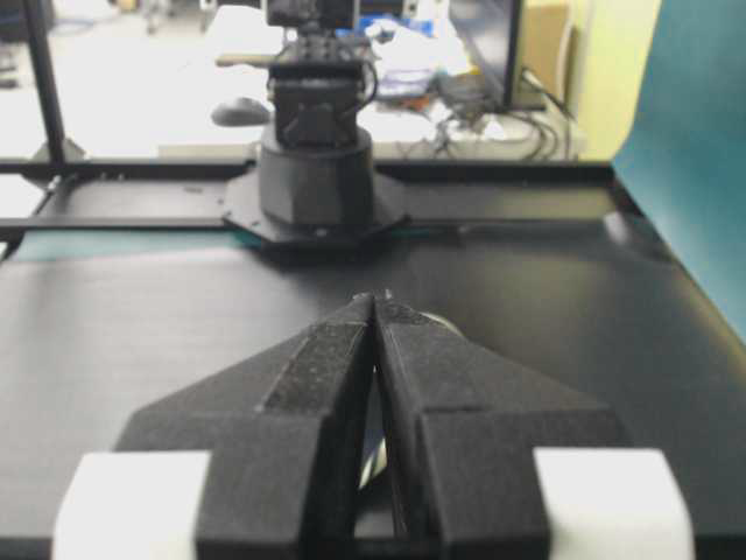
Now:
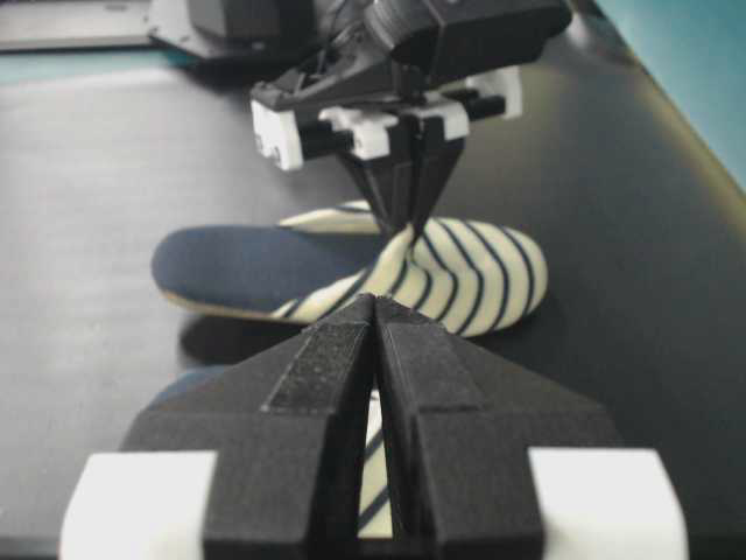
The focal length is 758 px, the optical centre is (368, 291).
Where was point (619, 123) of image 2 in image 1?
[658, 316]
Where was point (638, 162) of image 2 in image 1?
[677, 356]
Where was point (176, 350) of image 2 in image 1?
hidden
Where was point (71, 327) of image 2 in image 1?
hidden
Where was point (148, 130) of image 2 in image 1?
[216, 304]
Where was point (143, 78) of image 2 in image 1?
[214, 256]
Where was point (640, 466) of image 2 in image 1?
on the gripper
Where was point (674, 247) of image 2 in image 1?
[715, 443]
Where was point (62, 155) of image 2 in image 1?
[136, 325]
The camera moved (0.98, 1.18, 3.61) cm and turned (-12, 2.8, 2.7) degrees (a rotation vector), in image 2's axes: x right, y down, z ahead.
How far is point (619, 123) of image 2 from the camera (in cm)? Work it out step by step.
Match in image 1: (658, 316)
Lens distortion: small
With the camera's turn undone = (658, 316) rotated by (12, -2.8, -2.7) degrees = (618, 144)
Parallax in y = 144 − 123 = 21 px
Pixels from centre = 144 − 291 = -147 px
Depth = (focal length × move down − pixels from centre × move ahead) / parallax = (758 × 1.18 − (-147) × 3.61) / 21 = (894.44 − (-530.67)) / 21 = 1425.11 / 21 = 67.9 cm
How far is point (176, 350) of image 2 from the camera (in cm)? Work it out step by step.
Match in image 1: hidden, so can't triangulate
Depth ≈ 46.4 cm
